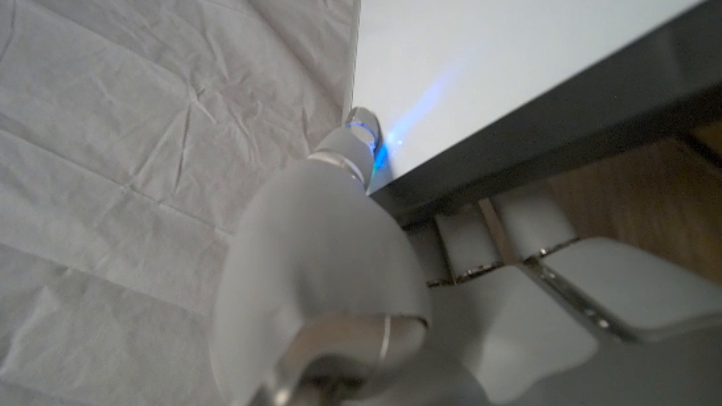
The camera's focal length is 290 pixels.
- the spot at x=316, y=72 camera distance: 0.650 m
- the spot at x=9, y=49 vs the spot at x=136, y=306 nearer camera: The spot at x=136, y=306
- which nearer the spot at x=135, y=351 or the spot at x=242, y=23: The spot at x=135, y=351
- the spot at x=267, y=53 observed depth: 0.597 m
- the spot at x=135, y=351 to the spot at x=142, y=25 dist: 0.502 m
